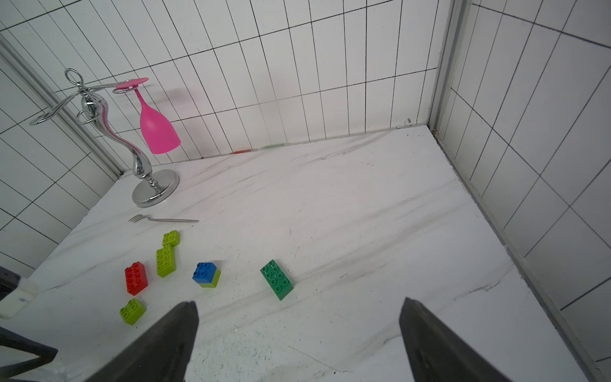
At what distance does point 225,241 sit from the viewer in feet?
1.655

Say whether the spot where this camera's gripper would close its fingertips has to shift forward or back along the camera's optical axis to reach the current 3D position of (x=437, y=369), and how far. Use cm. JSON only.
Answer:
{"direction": "back", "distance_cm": 2.0}

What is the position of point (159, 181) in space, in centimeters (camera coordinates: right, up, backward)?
(-45.5, 3.1, -70.6)

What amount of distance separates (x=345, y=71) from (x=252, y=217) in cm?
44.2

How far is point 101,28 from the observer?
558mm

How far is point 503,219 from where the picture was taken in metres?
0.430

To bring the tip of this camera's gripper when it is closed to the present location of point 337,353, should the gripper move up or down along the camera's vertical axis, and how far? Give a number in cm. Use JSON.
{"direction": "down", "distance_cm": 17.4}

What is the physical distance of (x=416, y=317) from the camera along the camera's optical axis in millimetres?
85

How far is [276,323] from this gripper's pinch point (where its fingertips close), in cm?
31.3

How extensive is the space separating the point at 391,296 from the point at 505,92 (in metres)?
0.407

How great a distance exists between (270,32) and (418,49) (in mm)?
374

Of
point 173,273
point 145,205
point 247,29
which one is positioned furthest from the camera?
point 145,205

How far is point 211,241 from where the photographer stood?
1.685ft

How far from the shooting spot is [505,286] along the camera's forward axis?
32.8 cm

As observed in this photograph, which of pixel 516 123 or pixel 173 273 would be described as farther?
pixel 173 273

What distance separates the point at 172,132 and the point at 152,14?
0.869ft

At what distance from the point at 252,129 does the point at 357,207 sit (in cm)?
43.5

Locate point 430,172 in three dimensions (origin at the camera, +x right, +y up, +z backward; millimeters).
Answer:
(320, 42, -513)

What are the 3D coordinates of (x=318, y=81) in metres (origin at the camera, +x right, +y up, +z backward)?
(0.058, 0.290, -0.602)

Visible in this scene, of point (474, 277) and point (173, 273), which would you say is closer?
point (474, 277)

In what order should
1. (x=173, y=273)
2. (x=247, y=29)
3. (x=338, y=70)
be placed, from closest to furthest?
(x=173, y=273)
(x=247, y=29)
(x=338, y=70)

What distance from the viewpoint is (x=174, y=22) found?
536mm

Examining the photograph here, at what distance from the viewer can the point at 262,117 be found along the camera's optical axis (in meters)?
0.690

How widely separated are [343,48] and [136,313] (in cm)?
72.0

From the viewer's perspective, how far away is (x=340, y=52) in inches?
21.71

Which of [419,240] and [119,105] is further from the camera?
[119,105]

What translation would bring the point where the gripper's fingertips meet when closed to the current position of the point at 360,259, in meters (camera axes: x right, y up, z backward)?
(0.119, -0.071, -0.311)
